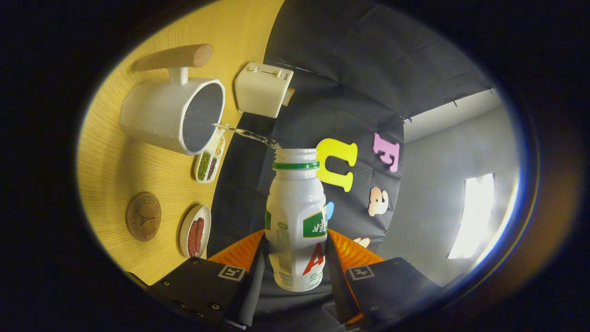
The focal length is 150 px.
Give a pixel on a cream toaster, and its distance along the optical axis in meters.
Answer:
(262,88), 0.353 meters

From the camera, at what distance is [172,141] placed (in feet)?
0.230

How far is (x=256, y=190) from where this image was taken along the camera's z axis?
0.682m

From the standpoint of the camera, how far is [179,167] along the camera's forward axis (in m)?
0.223

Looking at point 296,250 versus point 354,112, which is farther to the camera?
point 354,112

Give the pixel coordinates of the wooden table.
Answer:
[115, 170]

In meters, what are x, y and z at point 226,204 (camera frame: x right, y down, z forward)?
(-0.337, 0.176, 0.637)

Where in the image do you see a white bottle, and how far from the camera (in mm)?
(295, 216), 99 mm

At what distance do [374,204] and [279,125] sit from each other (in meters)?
0.772

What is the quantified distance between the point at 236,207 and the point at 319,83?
0.942m

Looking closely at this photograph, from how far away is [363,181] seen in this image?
84.2cm

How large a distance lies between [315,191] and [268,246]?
7.2 centimetres

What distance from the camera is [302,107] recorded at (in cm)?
76.3

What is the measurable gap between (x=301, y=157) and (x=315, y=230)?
0.062 metres

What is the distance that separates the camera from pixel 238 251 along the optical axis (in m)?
0.094

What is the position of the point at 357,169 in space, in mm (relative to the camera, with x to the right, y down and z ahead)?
(345, -12, 834)

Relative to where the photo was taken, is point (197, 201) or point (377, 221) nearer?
point (197, 201)

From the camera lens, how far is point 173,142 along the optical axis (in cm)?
7.1

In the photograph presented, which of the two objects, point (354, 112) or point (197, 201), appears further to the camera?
point (354, 112)

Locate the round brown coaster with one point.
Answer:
[143, 216]

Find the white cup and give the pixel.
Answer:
(170, 115)

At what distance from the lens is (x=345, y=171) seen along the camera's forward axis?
81.2 centimetres
